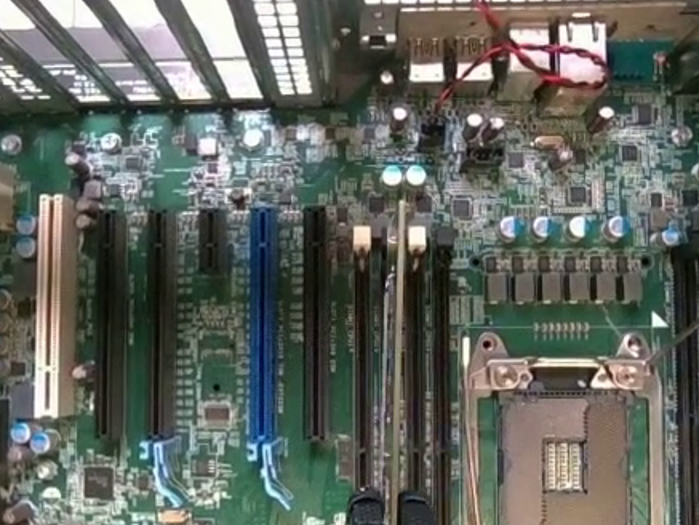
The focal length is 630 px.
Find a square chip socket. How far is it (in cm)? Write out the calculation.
Position in the image: (552, 450)
Edge pixels: (503, 468), (627, 468)
Apparent size = 627 - 503 = 124 px
Actual size ≈ 4.8 cm
Depth = focal length × actual size / apparent size = 630 × 4.8 / 124 = 24.4 cm
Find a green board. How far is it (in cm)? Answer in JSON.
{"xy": [224, 386], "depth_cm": 25.1}
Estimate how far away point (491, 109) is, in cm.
25.2
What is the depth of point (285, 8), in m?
0.182
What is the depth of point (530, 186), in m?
0.250
